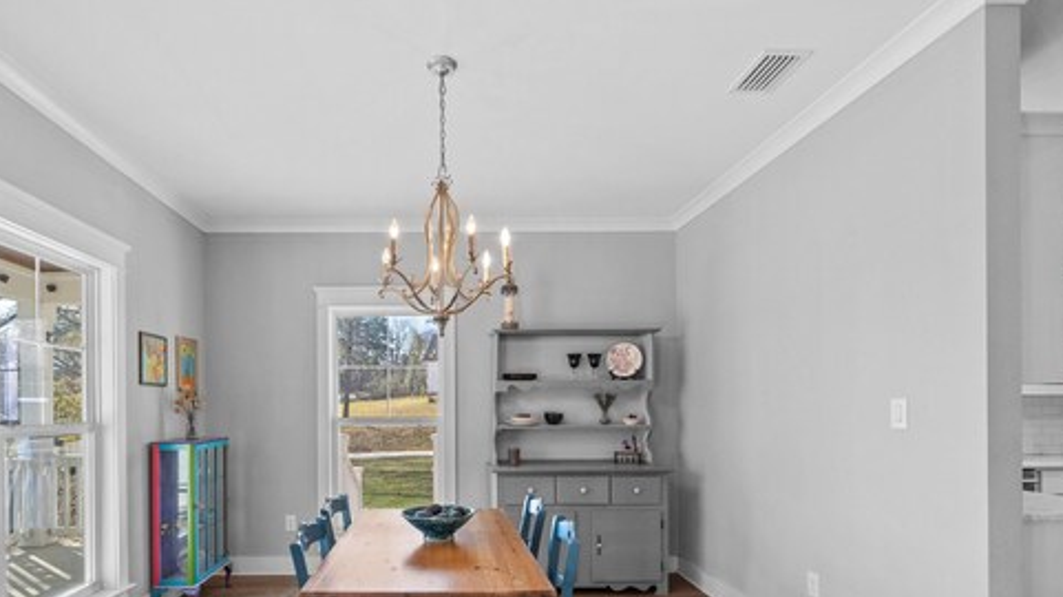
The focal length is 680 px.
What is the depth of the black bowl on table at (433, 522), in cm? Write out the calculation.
Edge pixels: (402, 515), (473, 515)
True size ~ 29.3 cm
Size in pixels = 473 - 402 = 71 px
Depth = focal length * true size / size in pixels = 680 * 29.3 / 71 = 280.6 cm
